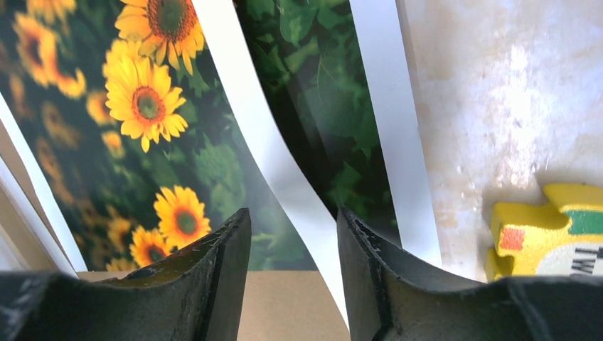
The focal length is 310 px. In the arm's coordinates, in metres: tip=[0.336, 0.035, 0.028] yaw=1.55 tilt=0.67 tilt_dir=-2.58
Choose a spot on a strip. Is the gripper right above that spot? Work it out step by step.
Strip: at (375, 14)
Spot straight below the gripper: (301, 207)
Gap right in the image ≈ 0.031 m
Gap up in the image ≈ 0.087 m
Image right, in the arm's axes = (cos(yaw), sin(yaw)) = (cos(1.55), sin(1.55)) = (0.021, 1.000)
Image up, in the arm's axes = (-sin(yaw), cos(yaw)) = (-1.000, 0.021)
Move = gap right * image right + gap up * image up = 0.031 * (0.021, 1.000) + 0.087 * (-1.000, 0.021) = (-0.086, 0.033) m
Goal = tip + move = (0.336, 0.035) + (-0.086, 0.033) = (0.250, 0.068) m
Length of the move = sqrt((-0.086)^2 + 0.033^2) = 0.092 m
Lined up (within 0.02 m)? 0.092 >= 0.02, so no
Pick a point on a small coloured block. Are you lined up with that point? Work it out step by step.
Small coloured block: at (547, 236)
Spot straight below the gripper: (301, 207)
Gap right in the image ≈ 0.096 m
Gap up in the image ≈ 0.017 m (as if seen from straight overhead; perspective puts the point's pixel below the landing spot)
Image right, in the arm's axes = (cos(yaw), sin(yaw)) = (cos(1.55), sin(1.55)) = (0.021, 1.000)
Image up, in the arm's axes = (-sin(yaw), cos(yaw)) = (-1.000, 0.021)
Move = gap right * image right + gap up * image up = 0.096 * (0.021, 1.000) + 0.017 * (-1.000, 0.021) = (-0.015, 0.096) m
Goal = tip + move = (0.336, 0.035) + (-0.015, 0.096) = (0.321, 0.131) m
Length of the move = sqrt((-0.015)^2 + 0.096^2) = 0.097 m
Lined up (within 0.02 m)? 0.097 >= 0.02, so no
